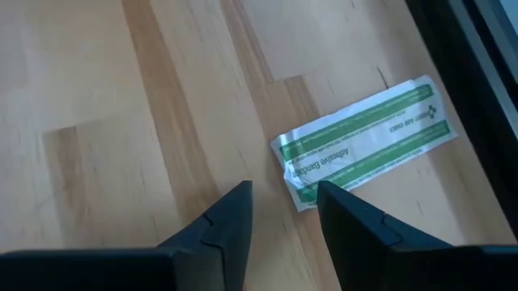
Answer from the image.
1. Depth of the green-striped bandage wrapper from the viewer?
Roughly 4.6 inches.
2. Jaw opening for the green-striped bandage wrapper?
Something like 1.3 inches.
